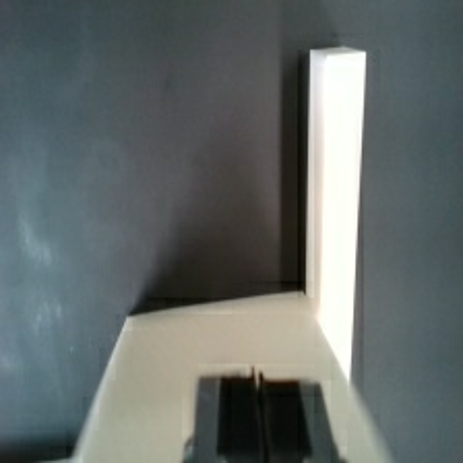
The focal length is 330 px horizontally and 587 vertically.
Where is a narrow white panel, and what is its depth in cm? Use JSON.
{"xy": [335, 187], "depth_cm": 18.0}
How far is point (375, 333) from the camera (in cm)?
23.6
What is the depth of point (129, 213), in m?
0.20
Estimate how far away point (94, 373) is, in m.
0.22
